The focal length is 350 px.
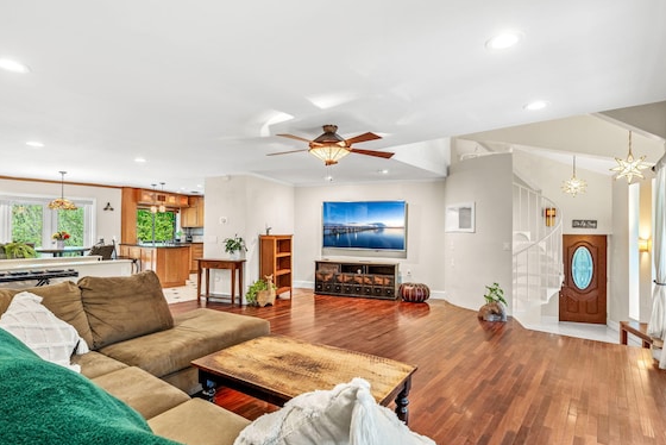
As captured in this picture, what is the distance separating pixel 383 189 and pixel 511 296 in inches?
129

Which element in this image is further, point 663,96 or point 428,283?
point 428,283

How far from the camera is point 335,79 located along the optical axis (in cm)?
247

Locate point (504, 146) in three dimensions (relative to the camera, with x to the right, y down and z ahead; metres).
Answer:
(3.67, -1.60, 7.73)

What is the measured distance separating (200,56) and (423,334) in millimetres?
4005

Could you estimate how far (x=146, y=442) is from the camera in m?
0.46

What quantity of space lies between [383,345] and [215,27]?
3.55 metres

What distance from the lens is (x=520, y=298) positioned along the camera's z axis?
6.15 m

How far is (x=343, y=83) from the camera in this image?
2.55 metres

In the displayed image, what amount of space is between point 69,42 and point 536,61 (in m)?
2.74

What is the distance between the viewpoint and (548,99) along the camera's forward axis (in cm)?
284

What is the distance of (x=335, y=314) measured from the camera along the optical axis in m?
5.62

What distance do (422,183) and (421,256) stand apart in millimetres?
1502

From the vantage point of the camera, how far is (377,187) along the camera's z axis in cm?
774

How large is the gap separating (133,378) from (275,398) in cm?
84

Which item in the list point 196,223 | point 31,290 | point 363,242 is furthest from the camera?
point 196,223

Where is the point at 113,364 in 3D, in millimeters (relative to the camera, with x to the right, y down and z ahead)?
(-1399, 907, 2171)

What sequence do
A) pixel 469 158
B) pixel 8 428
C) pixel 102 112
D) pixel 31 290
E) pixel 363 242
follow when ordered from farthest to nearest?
pixel 363 242 > pixel 469 158 > pixel 102 112 > pixel 31 290 > pixel 8 428

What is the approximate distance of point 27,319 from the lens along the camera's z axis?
2124 mm

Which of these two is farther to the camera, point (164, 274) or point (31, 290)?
point (164, 274)

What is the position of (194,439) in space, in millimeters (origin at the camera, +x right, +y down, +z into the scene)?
(-578, 906, 1423)

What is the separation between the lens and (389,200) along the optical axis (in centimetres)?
760

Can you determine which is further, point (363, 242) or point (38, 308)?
point (363, 242)
